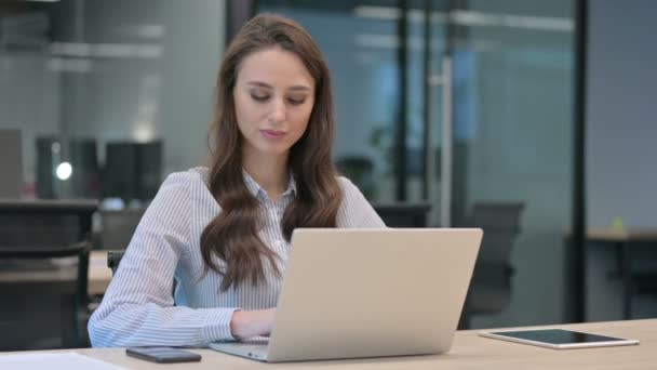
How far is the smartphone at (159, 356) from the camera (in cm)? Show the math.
Edge pixels: (126, 353), (201, 356)
True size across the view: about 11.8 cm
Size in the image = sqrt((201 - 126)^2 + (356 - 353)^2) = 75 px
Focal length: about 1660 px
Depth = focal length * true size / size in the image = 1660 * 11.8 / 75 = 261.2 cm
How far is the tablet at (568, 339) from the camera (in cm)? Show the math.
Edge pixels: (500, 340), (638, 340)
True size across the view: about 26.0 cm
Size in the image = 638 - 500 = 138 px
Depth = focal length * true size / size in the image = 1660 * 26.0 / 138 = 312.8 cm
